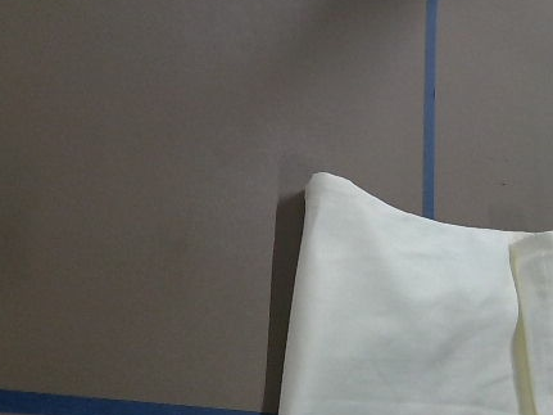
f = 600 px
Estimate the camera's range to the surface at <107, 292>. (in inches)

11.8

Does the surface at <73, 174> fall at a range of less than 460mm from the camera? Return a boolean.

True

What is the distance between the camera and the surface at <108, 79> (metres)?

0.328

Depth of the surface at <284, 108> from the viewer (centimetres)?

37.9

